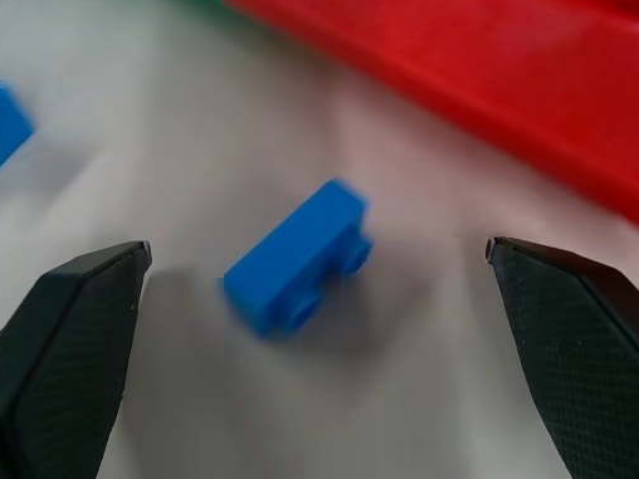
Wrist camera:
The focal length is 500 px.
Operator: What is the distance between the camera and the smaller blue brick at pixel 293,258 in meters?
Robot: It's about 0.088 m away.
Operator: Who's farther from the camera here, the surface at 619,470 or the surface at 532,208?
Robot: The farther one is the surface at 532,208.
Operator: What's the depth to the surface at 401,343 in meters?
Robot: About 0.099 m.
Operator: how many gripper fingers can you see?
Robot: two
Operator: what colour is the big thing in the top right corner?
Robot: red
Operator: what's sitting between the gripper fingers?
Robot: a small toy brick with studs is between the gripper fingers.
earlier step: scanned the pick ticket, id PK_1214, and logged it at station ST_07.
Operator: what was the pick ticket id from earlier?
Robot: the pick ticket id was PK_1214.
